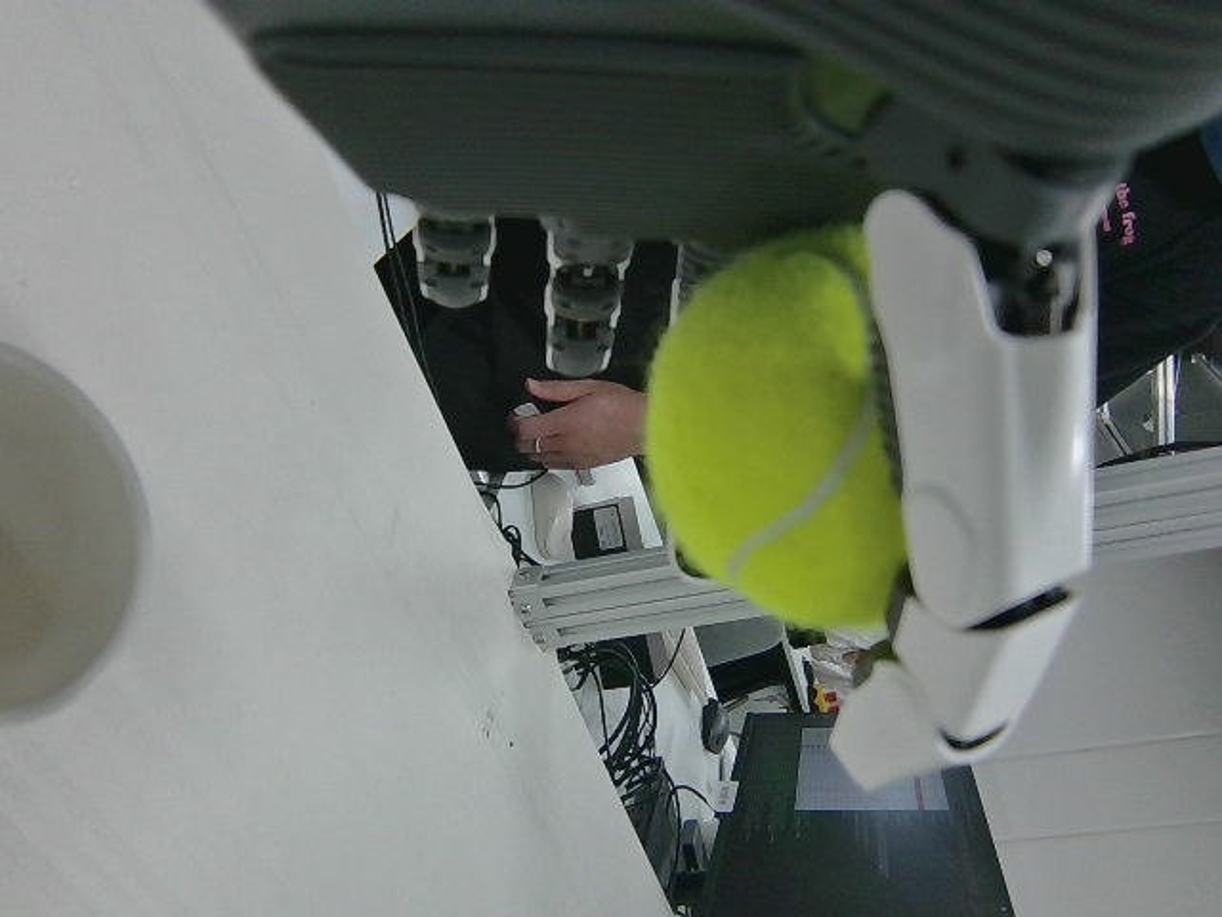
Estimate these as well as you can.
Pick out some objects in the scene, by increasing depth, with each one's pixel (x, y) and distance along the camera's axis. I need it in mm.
- white cup: [73, 512]; 252 mm
- black monitor: [799, 839]; 1051 mm
- black computer mouse: [715, 726]; 1465 mm

